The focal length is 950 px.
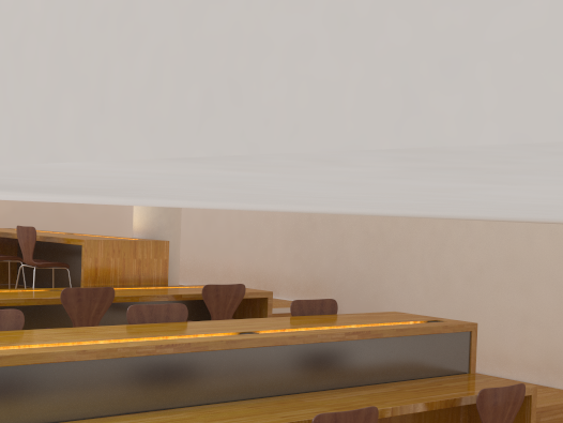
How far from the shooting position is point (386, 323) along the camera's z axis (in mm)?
5713

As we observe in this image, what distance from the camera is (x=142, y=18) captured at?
24 centimetres

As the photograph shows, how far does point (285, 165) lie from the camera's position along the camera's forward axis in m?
0.23

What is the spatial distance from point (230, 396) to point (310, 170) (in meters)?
4.62

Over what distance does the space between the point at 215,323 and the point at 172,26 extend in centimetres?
525

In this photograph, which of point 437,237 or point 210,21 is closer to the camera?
point 210,21

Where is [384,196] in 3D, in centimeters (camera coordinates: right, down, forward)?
(5, -1, 49)

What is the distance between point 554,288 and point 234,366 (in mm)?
3269

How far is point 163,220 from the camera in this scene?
28.3 ft

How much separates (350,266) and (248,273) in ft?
5.47

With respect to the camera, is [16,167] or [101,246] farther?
[101,246]

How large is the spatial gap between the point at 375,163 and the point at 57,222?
11583 mm

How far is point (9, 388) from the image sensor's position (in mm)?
4100

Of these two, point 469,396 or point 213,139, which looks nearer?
point 213,139

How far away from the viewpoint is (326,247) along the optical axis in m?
9.28

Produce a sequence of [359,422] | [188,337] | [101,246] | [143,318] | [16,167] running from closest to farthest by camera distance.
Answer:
1. [16,167]
2. [359,422]
3. [188,337]
4. [143,318]
5. [101,246]

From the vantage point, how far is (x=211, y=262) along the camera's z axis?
10.9 metres

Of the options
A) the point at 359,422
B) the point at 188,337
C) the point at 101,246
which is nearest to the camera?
the point at 359,422

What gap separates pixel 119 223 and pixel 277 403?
7.52 meters

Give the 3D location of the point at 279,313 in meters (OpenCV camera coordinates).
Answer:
(-0.01, 0.95, 8.86)

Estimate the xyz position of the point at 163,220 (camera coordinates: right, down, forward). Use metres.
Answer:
(-1.05, 0.08, 8.63)

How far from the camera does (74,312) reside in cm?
654

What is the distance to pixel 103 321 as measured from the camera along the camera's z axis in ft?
25.5
